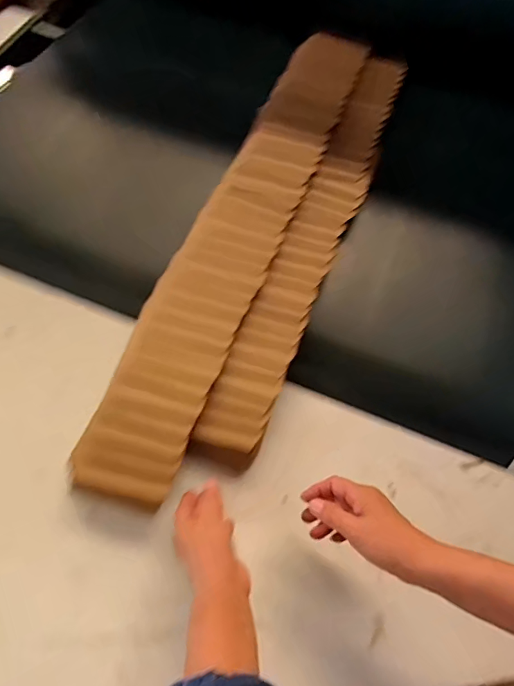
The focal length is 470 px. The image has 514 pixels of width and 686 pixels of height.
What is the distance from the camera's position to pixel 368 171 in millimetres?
793

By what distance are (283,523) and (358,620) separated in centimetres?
13.6

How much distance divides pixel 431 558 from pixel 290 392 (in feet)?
0.920

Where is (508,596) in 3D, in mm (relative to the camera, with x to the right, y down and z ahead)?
(208, 210, 388)

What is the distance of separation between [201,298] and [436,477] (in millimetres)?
395

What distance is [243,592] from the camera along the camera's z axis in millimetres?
440

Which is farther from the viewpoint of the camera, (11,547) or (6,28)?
(6,28)

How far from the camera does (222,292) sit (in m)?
0.644

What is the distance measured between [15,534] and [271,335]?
399 mm

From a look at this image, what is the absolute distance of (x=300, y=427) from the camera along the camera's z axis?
63.3 cm

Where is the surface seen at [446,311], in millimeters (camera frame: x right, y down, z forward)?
(284, -47, 700)

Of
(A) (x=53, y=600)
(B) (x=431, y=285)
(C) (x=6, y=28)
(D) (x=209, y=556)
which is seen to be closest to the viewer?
(D) (x=209, y=556)

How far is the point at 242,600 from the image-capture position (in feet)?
1.422

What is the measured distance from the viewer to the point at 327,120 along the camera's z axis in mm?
811

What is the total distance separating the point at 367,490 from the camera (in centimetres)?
48.3

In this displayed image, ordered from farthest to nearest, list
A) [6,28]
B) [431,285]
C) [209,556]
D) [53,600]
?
[6,28] → [431,285] → [53,600] → [209,556]

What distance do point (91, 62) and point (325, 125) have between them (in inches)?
19.33

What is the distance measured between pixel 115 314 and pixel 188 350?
0.151 metres

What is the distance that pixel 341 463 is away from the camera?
0.622m

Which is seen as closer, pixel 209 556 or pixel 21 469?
pixel 209 556

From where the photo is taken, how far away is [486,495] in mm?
617

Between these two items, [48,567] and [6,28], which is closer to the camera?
[48,567]

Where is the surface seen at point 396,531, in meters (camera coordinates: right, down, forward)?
(0.134, 0.180, 0.448)
